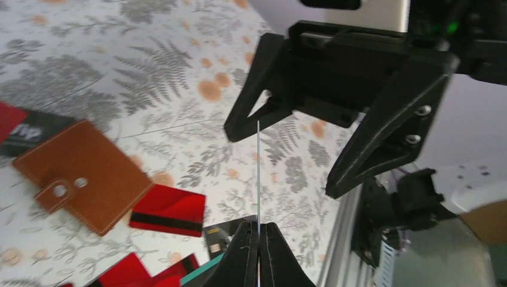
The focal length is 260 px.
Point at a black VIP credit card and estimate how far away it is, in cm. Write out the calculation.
Location: (43, 125)
Edge pixels: (26, 117), (41, 142)
Size in the image = sqrt((41 - 26)^2 + (142 - 117)^2) = 29 px
True size ≈ 2.9 cm
Distance = focal length * true size / size in the image = 260 * 2.9 / 29 = 26.0 cm
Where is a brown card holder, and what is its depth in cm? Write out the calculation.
Location: (90, 182)
Edge pixels: (44, 142), (121, 217)
Size in the image = sqrt((121 - 44)^2 + (217 - 142)^2) = 107 px
True size ≈ 10.2 cm
Distance = focal length * true size / size in the image = 260 * 10.2 / 107 = 24.8 cm
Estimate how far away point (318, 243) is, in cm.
41.5
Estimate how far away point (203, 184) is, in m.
0.34
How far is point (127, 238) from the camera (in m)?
0.27
